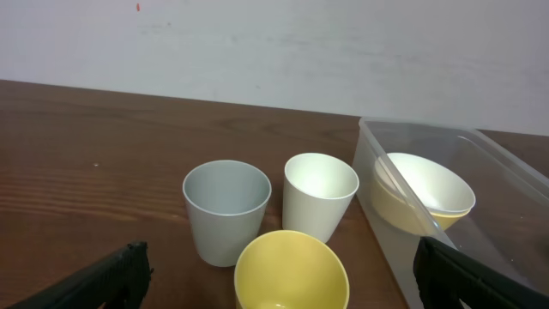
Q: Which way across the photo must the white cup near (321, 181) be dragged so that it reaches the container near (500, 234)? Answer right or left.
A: right
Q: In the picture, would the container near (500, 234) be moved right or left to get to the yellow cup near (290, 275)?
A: left
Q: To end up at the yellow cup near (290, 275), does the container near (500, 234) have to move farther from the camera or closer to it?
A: closer
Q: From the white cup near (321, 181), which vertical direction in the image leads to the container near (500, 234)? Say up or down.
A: down
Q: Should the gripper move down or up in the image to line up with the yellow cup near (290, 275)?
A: down
